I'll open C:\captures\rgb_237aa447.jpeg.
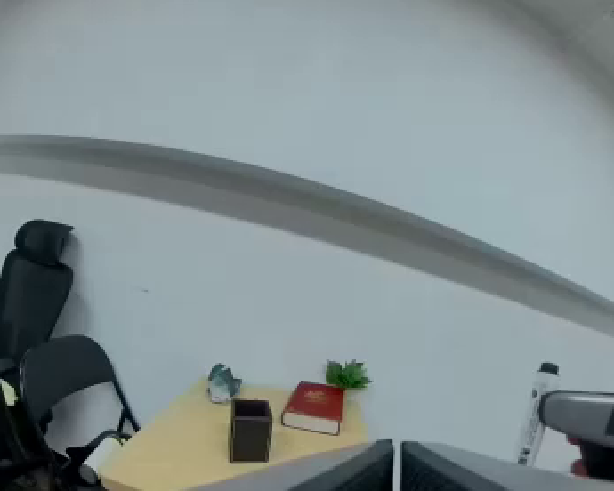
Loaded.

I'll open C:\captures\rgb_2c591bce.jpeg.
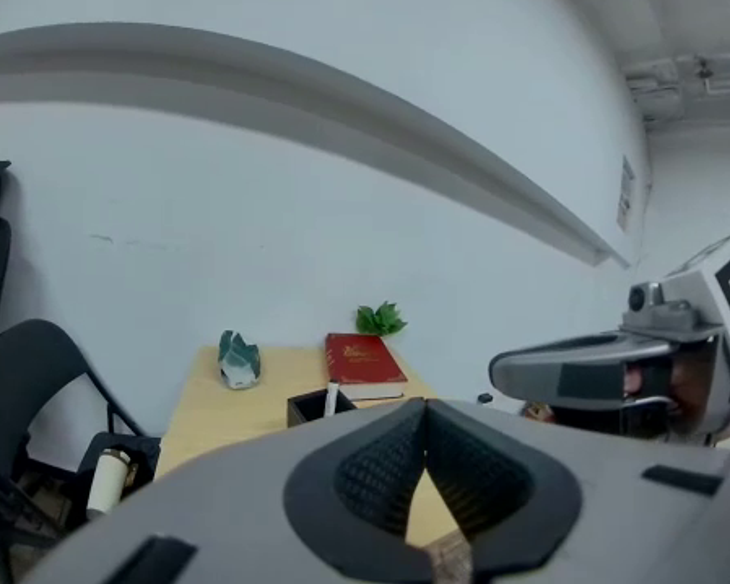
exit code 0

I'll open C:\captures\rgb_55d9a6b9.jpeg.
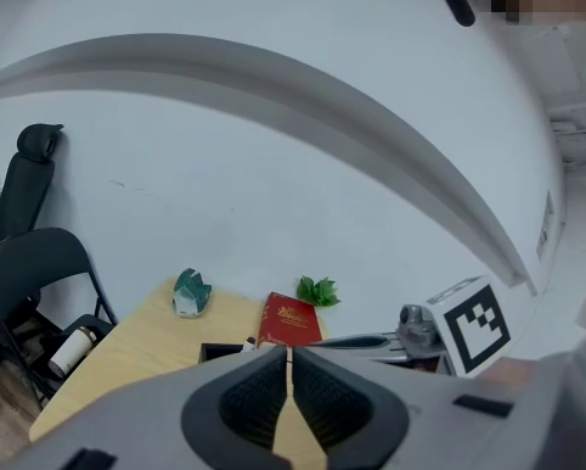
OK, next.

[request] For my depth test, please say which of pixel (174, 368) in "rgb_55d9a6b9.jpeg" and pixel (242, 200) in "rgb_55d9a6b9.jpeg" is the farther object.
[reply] Pixel (242, 200) in "rgb_55d9a6b9.jpeg".
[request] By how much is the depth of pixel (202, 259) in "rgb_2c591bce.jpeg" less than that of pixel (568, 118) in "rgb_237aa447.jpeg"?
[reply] 34.2 centimeters.
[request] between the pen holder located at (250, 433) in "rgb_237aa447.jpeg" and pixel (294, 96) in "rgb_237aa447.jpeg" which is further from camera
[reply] Pixel (294, 96) in "rgb_237aa447.jpeg".
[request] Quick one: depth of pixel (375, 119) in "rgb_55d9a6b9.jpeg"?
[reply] 54.0 centimeters.
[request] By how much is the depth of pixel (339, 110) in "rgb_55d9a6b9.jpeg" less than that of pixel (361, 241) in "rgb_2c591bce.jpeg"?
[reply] 19.9 centimeters.
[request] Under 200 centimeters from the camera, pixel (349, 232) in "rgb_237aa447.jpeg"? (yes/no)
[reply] Yes.
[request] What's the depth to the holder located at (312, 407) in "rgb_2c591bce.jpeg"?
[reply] 40.3 centimeters.
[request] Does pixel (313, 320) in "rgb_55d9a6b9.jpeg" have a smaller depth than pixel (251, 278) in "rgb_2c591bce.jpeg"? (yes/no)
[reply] Yes.
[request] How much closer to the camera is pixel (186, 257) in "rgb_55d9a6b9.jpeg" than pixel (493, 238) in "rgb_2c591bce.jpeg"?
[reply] 34.1 centimeters.
